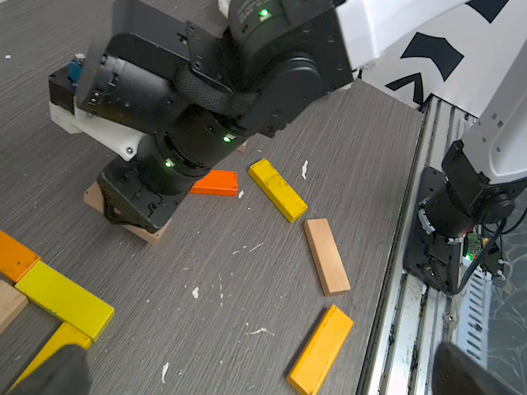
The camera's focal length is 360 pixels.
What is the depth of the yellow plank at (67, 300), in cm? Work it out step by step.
Actual size ≈ 9.1 cm
Endpoints: (25, 274), (105, 325)
Size in the image = √((105 − 25)² + (325 − 274)²) = 95 px
Depth = focal length × actual size / size in the image = 360 × 9.1 / 95 = 34.5 cm
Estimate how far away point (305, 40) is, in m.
0.199
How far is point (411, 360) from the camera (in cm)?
40.0
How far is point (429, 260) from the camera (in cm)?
47.6
